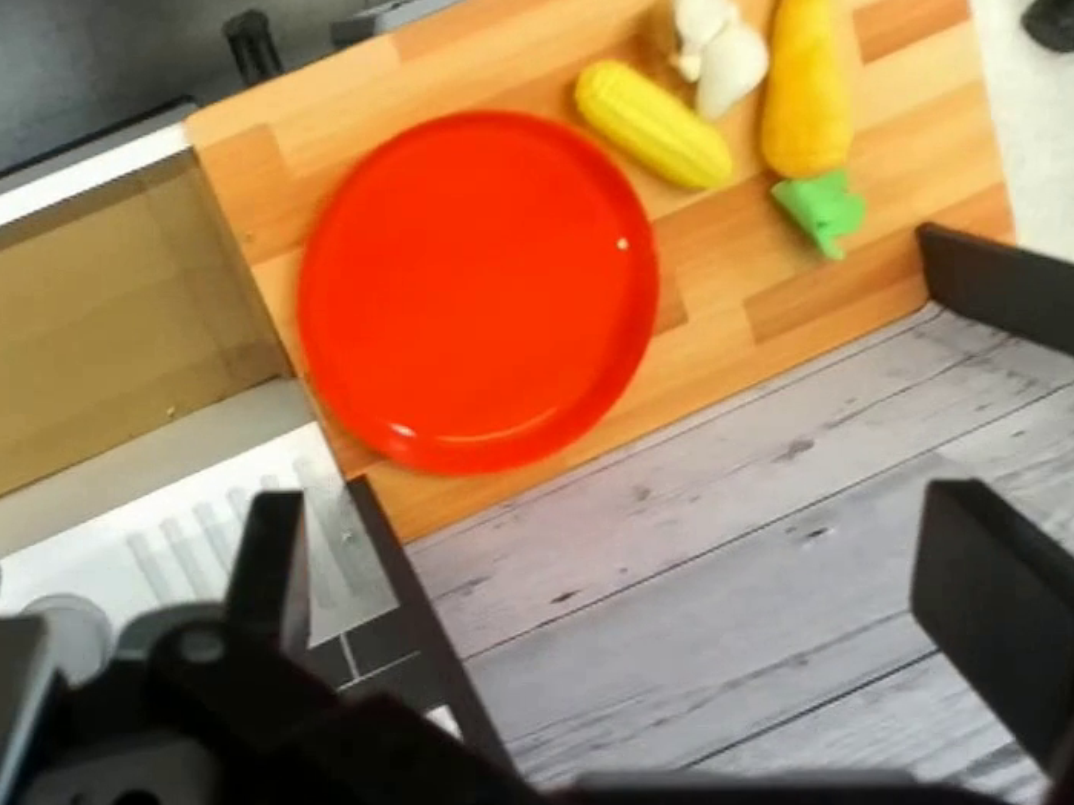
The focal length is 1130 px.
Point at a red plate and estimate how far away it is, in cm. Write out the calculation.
Position in the image: (477, 284)
Endpoints: (477, 112), (477, 471)
Size in pixels = 471 − 112 = 359 px
Physical size ≈ 17.7 cm
Distance = focal length × physical size / size in pixels = 1130 × 17.7 / 359 = 55.7 cm
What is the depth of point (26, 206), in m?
0.524
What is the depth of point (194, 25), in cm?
103.7
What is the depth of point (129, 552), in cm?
56.9
